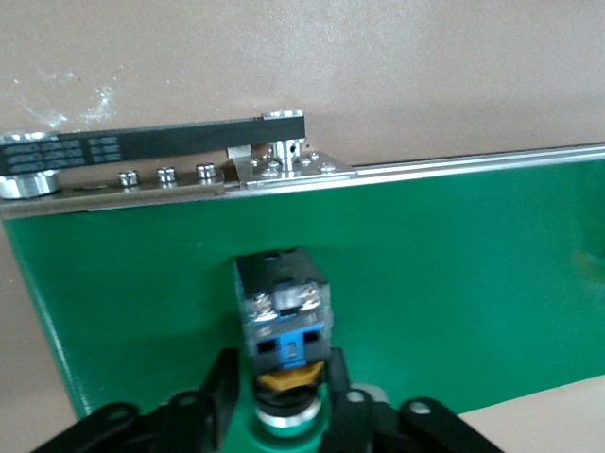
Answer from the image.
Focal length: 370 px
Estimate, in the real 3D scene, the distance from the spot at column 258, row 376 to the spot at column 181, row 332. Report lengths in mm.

43 mm.

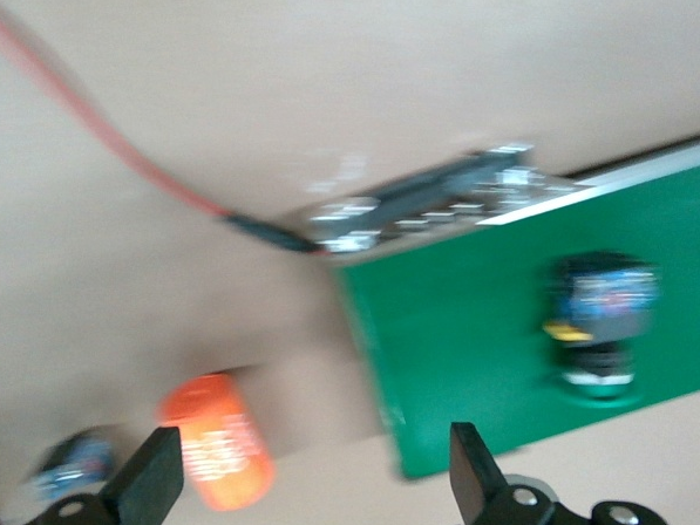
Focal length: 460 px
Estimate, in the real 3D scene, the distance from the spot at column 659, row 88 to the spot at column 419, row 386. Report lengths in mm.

240 mm.

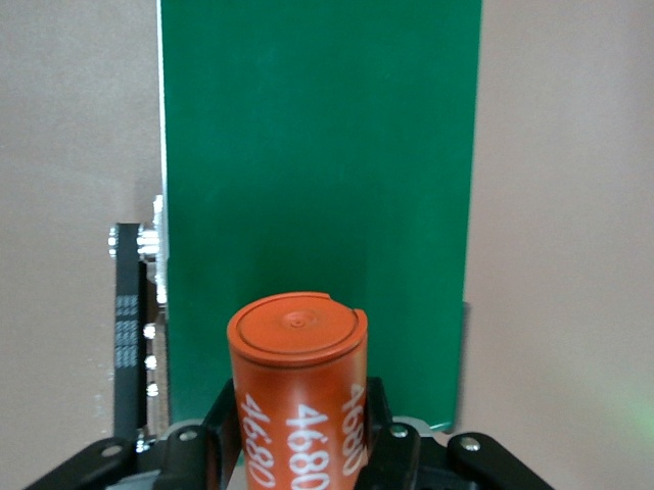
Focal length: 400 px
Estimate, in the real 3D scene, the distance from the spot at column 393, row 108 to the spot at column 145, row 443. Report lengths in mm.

191 mm.

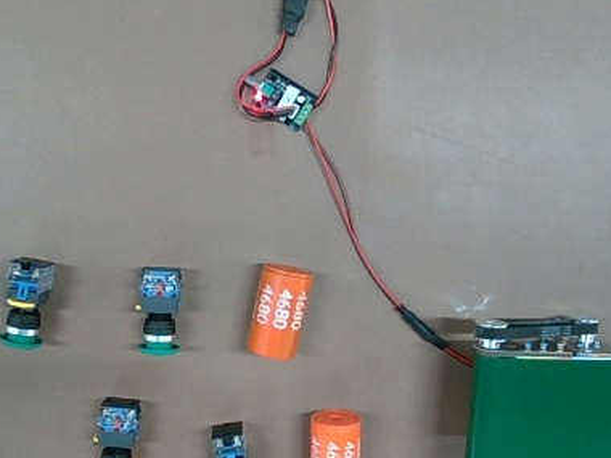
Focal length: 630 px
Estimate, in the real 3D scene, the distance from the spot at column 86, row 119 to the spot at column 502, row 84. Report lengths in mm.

374 mm.

